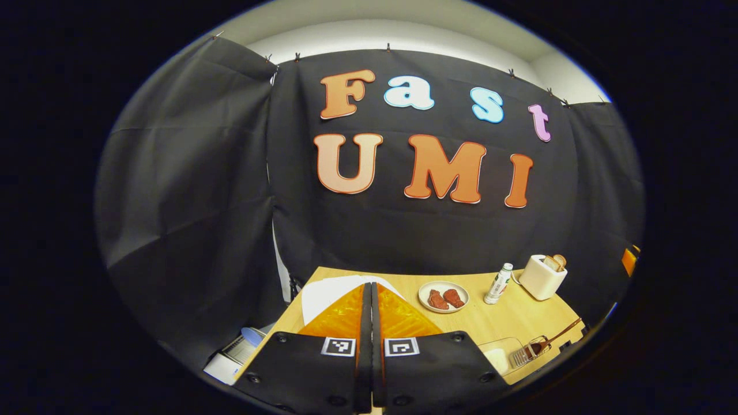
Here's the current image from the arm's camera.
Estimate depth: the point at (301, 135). approximately 83.9 cm
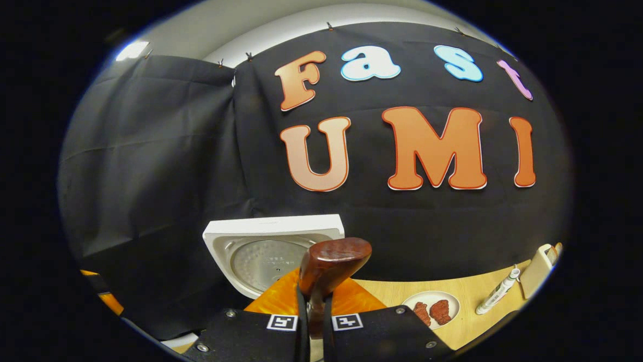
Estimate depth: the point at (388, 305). approximately 39.4 cm
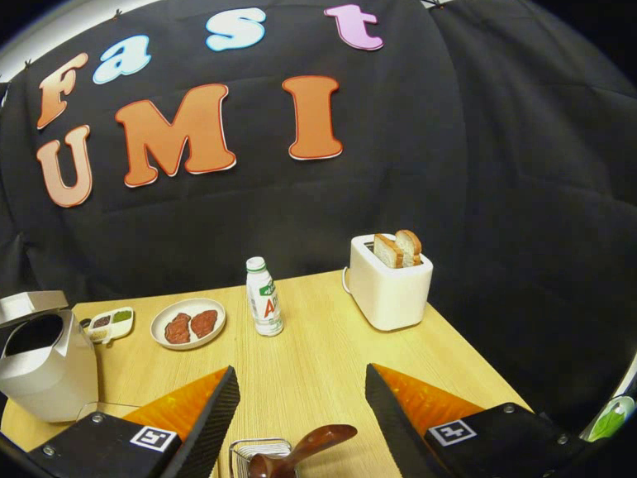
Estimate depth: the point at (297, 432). approximately 29.4 cm
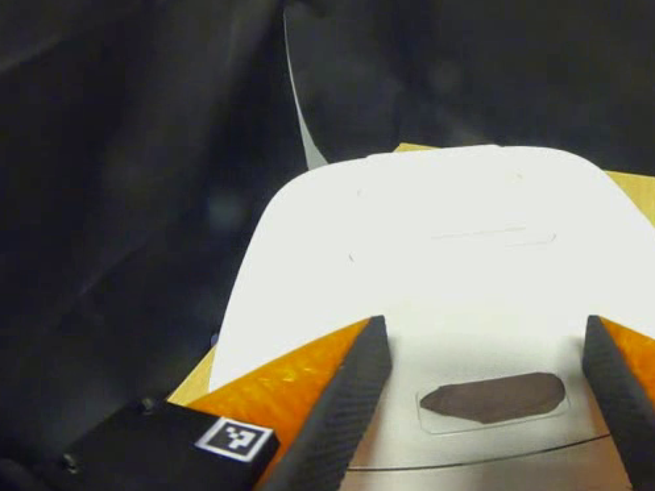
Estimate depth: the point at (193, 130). approximately 71.8 cm
